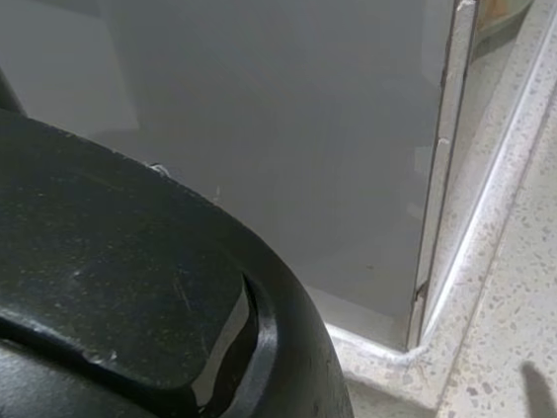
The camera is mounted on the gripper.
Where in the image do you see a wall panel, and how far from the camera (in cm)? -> (279, 101), 18 centimetres
